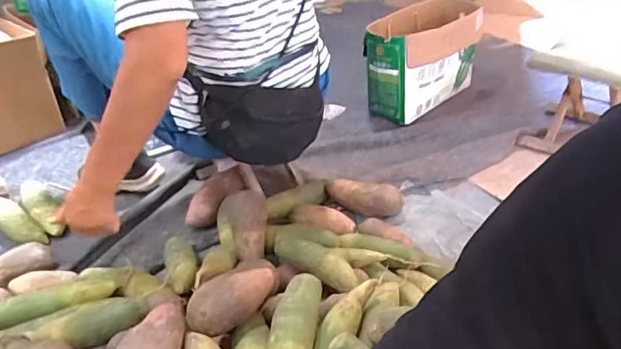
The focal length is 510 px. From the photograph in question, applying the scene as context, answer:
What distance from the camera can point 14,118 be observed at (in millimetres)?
1529

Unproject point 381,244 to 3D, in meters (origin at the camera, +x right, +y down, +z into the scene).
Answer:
(0.144, 0.141, 1.014)

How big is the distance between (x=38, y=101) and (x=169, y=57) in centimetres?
94.7

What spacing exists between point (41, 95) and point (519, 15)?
1.92 meters

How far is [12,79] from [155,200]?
0.54 m

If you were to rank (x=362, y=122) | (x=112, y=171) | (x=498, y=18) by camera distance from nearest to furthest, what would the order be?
(x=112, y=171) < (x=362, y=122) < (x=498, y=18)

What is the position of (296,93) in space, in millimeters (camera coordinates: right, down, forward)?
(-24, -159, 1024)

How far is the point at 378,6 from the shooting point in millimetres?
2545

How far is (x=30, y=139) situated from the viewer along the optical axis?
158.5 cm

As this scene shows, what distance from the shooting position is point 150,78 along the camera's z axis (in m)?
0.77

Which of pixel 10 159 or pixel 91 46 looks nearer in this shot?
pixel 91 46

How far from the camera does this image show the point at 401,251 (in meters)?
0.99

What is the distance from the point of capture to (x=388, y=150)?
4.601 ft

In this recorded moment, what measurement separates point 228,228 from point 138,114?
0.38 meters

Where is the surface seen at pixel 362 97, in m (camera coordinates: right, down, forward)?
(0.171, -0.247, 1.660)

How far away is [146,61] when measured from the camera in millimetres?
757

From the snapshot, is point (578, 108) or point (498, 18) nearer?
point (578, 108)

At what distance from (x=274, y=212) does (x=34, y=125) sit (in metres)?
0.84

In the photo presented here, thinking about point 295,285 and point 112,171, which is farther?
point 112,171

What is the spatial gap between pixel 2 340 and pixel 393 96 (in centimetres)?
107.2

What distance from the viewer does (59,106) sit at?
5.221 ft

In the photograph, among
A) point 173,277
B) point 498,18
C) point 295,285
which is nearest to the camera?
point 295,285

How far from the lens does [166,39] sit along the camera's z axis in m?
0.76
